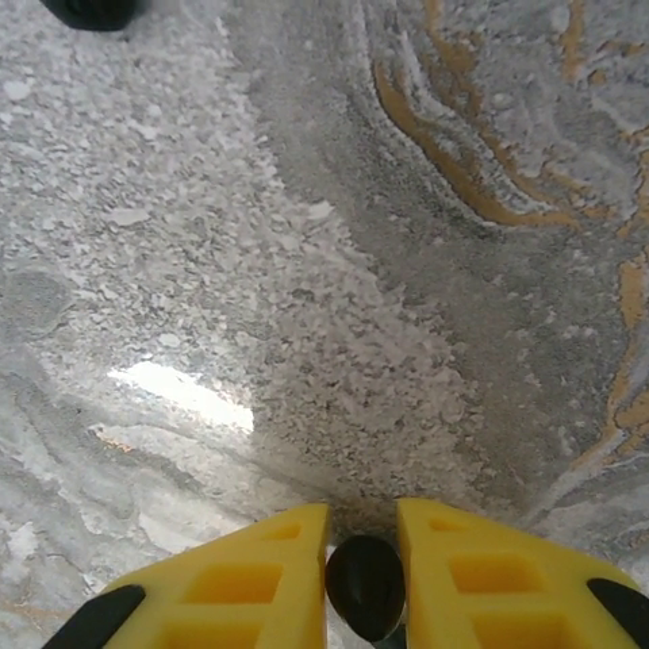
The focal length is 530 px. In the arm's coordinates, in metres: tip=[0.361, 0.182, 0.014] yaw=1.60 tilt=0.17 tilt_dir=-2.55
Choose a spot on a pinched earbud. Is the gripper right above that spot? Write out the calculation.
Pinched earbud: at (364, 584)
Where the gripper would land: (364, 525)
Offset right in the image ~ 0.001 m
Offset up in the image ~ -0.005 m
Image right, in the arm's axes = (cos(yaw), sin(yaw)) = (cos(1.60), sin(1.60)) = (-0.029, 1.000)
Image up, in the arm's axes = (-sin(yaw), cos(yaw)) = (-1.000, -0.029)
Move = offset right * image right + offset up * image up = 0.001 * (-0.029, 1.000) + (-0.005) * (-1.000, -0.029) = (0.005, 0.001) m
Target = tip + move = (0.361, 0.182) + (0.005, 0.001) = (0.366, 0.183) m
Distance to move = sqrt(0.005**2 + 0.001**2) = 0.005 m
Lined up (within 0.02 m)? 0.005 < 0.02, so yes
